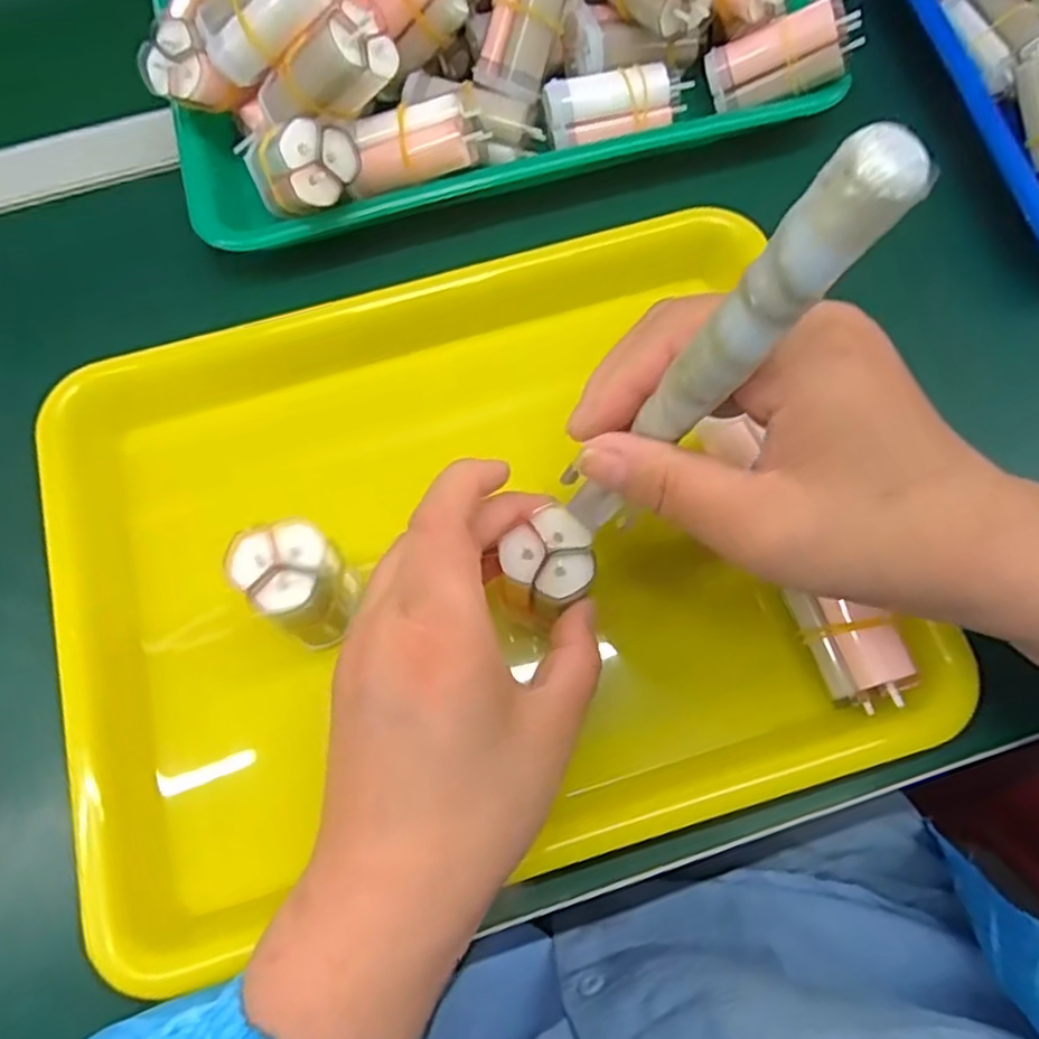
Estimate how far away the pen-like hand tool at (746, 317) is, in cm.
20.0
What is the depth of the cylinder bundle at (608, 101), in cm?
37.8
